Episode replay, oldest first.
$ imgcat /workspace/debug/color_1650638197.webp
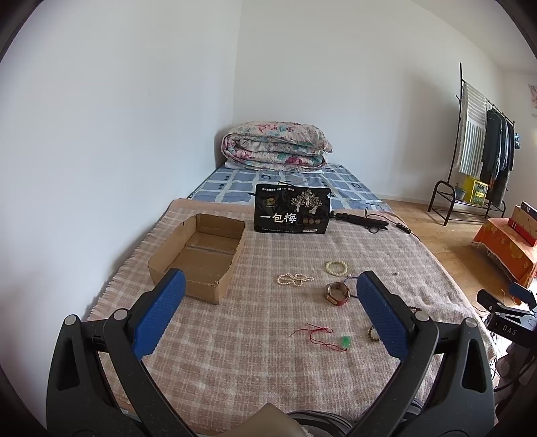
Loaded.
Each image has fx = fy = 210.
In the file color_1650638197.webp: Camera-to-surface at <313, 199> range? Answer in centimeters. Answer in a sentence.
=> The camera depth at the surface at <313, 199> is 62.6 cm.
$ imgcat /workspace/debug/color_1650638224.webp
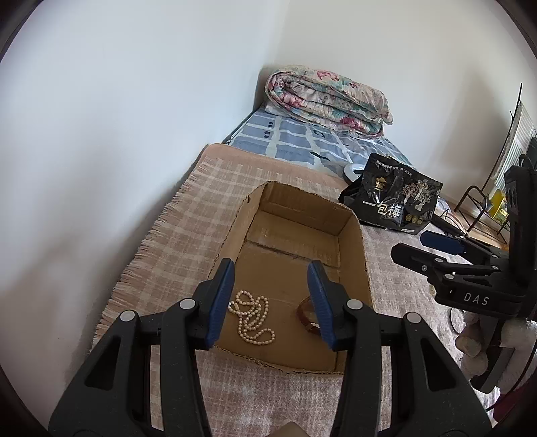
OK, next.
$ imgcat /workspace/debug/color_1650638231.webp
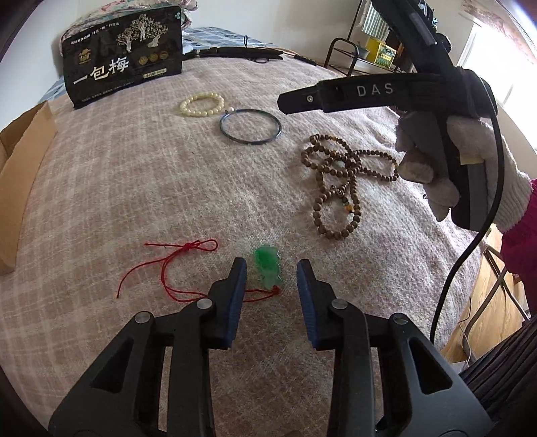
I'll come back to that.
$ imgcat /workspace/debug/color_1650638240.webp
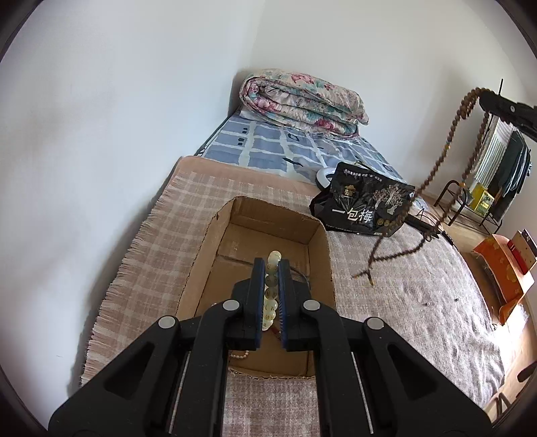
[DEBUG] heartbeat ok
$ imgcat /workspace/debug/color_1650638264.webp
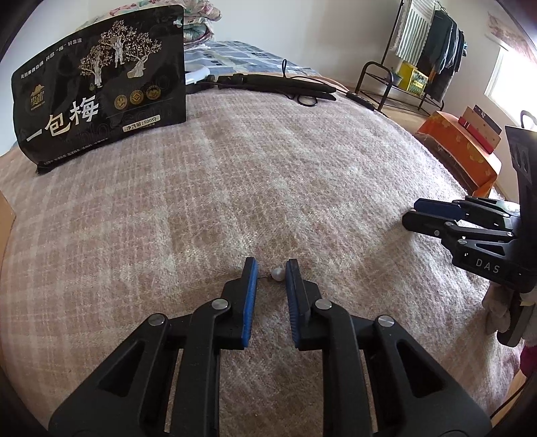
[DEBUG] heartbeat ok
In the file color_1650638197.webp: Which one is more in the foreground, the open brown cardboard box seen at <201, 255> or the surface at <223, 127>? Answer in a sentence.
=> In the depth comparison of the open brown cardboard box seen at <201, 255> and the surface at <223, 127>, the closer one is the open brown cardboard box seen at <201, 255>.
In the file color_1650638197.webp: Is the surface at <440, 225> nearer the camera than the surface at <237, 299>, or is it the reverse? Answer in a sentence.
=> Of the surface at <440, 225> and the surface at <237, 299>, the one in front from the camera's view is the surface at <237, 299>.
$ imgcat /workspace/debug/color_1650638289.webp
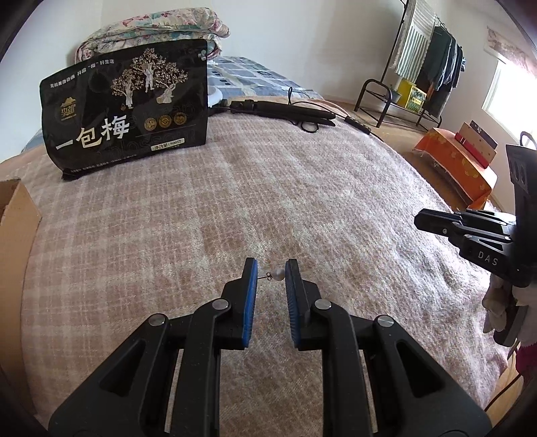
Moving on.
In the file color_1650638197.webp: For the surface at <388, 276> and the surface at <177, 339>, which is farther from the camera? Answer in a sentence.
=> Given the surface at <388, 276> and the surface at <177, 339>, the farther one from the lens is the surface at <388, 276>.
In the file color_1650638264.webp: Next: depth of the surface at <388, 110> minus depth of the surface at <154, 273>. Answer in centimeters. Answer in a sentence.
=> Depth-wise, the surface at <388, 110> exceeds the surface at <154, 273> by 135.8 cm.
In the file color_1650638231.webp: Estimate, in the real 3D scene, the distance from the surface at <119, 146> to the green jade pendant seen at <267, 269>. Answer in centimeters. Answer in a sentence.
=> The Euclidean distance from the surface at <119, 146> to the green jade pendant seen at <267, 269> measures 19.9 cm.
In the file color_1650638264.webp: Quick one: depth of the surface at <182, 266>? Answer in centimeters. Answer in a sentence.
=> The surface at <182, 266> is at a depth of 11.4 cm.
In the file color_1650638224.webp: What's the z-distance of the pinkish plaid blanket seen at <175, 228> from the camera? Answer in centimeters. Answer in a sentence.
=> The distance between the lens and the pinkish plaid blanket seen at <175, 228> is 28.9 cm.
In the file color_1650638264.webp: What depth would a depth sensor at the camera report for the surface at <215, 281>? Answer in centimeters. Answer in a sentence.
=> The distance from the camera to the surface at <215, 281> is 11.3 cm.
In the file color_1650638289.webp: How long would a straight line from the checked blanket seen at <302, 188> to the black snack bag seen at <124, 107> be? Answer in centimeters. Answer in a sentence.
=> The actual distance between the checked blanket seen at <302, 188> and the black snack bag seen at <124, 107> is close to 24.1 cm.
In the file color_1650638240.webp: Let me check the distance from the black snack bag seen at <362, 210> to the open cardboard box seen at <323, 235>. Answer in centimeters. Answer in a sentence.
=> The straight-line distance between the black snack bag seen at <362, 210> and the open cardboard box seen at <323, 235> is 14.9 cm.
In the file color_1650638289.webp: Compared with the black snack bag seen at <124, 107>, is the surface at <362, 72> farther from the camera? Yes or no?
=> yes
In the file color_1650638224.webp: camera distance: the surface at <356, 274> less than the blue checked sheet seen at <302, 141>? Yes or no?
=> yes
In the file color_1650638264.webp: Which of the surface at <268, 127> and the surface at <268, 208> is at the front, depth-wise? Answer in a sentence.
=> Depth-wise, of the surface at <268, 127> and the surface at <268, 208>, the nearer is the surface at <268, 208>.
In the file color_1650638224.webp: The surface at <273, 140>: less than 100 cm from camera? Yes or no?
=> yes
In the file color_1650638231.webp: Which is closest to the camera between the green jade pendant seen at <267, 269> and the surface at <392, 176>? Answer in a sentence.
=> Of the green jade pendant seen at <267, 269> and the surface at <392, 176>, nearest the camera position is the green jade pendant seen at <267, 269>.
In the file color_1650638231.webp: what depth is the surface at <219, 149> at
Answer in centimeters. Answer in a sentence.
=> Judging by eye, the surface at <219, 149> is 19.0 cm from the camera.
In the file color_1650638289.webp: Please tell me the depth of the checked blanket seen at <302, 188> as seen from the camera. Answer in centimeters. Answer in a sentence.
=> The distance from the camera to the checked blanket seen at <302, 188> is 23.7 cm.
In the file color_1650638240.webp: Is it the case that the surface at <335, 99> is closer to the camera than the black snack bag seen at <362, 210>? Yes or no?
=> no
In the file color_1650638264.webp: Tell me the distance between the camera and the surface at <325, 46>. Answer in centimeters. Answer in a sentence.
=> Measured from the camera, the surface at <325, 46> is 129.4 cm away.
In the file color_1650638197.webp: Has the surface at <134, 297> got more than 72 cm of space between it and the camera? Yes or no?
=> no
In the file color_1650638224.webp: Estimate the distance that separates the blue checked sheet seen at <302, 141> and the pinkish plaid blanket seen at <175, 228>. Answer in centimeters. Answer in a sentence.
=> The blue checked sheet seen at <302, 141> and the pinkish plaid blanket seen at <175, 228> are 61.9 cm apart.
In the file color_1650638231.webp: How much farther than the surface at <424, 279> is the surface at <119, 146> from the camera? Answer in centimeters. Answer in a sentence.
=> The surface at <119, 146> sits deeper in the scene than the surface at <424, 279>, by 2.7 cm.
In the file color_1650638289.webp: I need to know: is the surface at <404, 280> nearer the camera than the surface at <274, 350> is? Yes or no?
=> no
